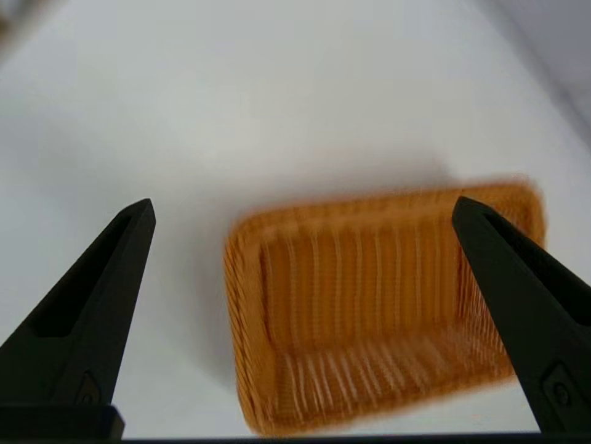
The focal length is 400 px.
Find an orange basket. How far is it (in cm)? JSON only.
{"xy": [365, 337], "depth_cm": 43.5}
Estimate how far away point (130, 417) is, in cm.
39.1
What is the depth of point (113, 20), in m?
0.342
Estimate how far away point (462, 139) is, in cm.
44.5
